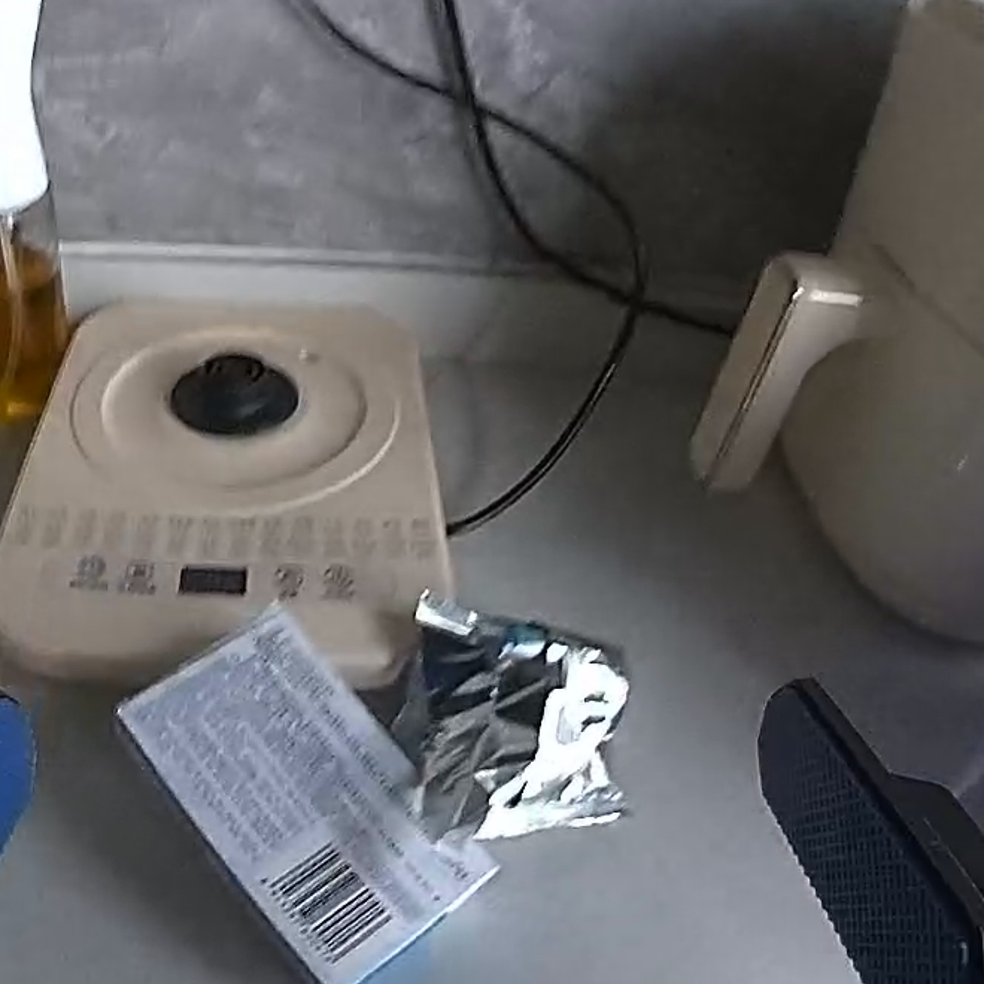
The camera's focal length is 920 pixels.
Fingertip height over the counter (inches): 6.3
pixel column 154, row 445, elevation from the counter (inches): 1.0
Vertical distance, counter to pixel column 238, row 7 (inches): 7.1
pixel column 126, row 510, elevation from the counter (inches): 1.0
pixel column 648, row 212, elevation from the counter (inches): 3.5
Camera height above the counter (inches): 10.6
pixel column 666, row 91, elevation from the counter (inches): 6.2
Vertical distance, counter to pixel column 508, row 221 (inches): 3.0
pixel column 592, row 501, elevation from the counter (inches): 0.0
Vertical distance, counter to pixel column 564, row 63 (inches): 6.5
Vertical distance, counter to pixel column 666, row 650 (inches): 0.0
